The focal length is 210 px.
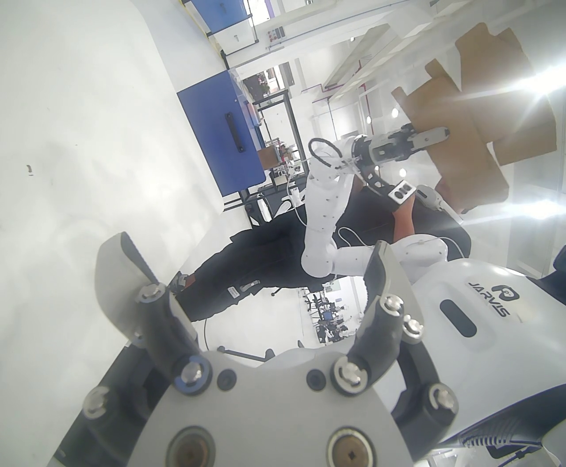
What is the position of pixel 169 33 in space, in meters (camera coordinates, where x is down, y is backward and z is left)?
(-2.506, -2.466, 1.323)

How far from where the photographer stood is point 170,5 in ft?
9.10

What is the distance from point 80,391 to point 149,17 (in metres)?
3.30

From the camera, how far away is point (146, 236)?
1.084ft

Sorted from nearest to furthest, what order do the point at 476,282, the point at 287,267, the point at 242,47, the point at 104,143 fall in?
the point at 104,143, the point at 476,282, the point at 287,267, the point at 242,47

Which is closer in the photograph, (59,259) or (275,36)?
(59,259)

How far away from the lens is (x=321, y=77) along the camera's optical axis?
6320 mm

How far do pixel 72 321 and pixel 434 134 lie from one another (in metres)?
0.49

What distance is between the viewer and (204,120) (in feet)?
2.45

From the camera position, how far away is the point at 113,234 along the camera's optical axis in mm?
273

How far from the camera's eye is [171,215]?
0.41 m

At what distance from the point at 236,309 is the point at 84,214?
2126 millimetres

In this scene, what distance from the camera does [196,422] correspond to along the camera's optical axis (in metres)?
0.05

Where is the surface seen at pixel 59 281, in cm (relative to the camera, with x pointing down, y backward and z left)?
(4.8, -19.4, 21.2)

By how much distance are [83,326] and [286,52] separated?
6706mm

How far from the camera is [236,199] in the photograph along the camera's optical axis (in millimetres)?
2393

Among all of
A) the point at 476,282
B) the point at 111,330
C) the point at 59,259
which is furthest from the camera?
the point at 476,282

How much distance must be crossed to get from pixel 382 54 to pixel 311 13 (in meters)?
2.08

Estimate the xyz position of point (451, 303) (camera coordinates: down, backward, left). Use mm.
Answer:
(116, -338, -294)

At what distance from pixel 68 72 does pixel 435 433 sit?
484 mm

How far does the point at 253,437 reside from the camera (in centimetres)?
4.7

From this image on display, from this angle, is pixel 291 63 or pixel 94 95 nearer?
pixel 94 95

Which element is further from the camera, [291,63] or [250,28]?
[291,63]
